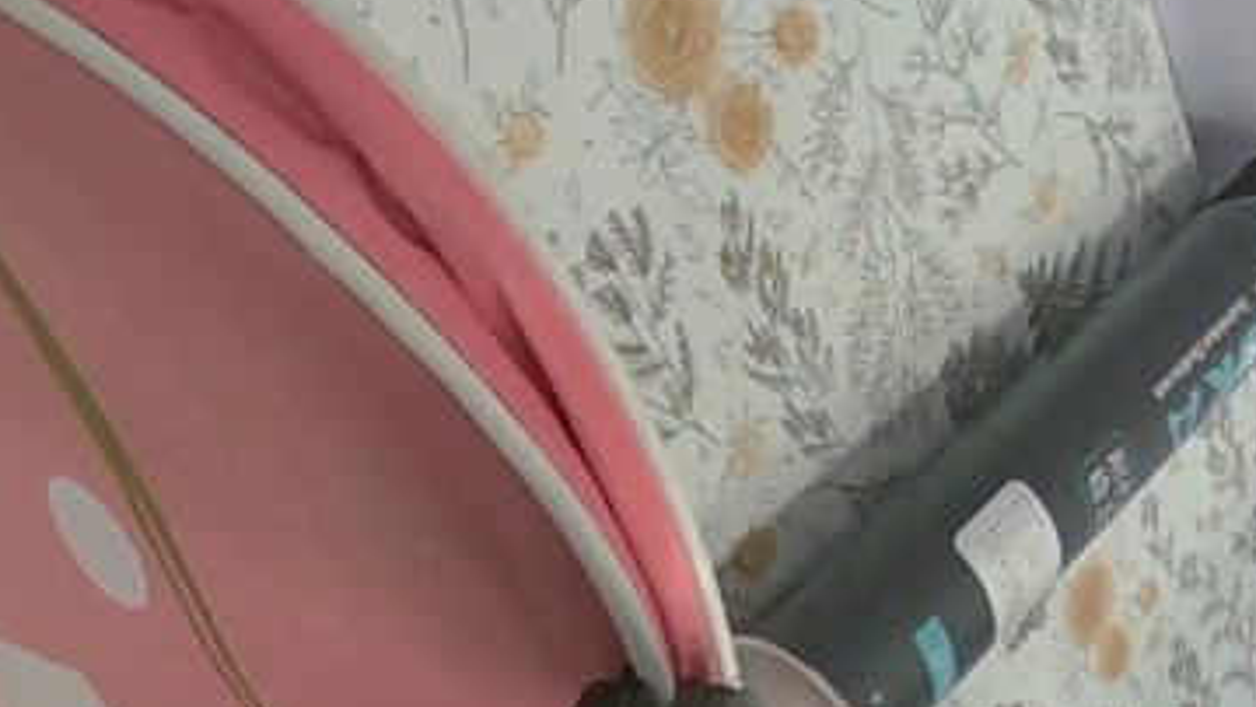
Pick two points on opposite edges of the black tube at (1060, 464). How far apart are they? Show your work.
Physical size ≈ 6.0 cm
Edge pixels: (1002, 401), (1111, 519)
Apparent size = √((1111 − 1002)² + (519 − 401)²) = 161 px
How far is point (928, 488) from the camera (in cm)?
52.9
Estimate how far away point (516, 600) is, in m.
0.15
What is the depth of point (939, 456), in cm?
54.8
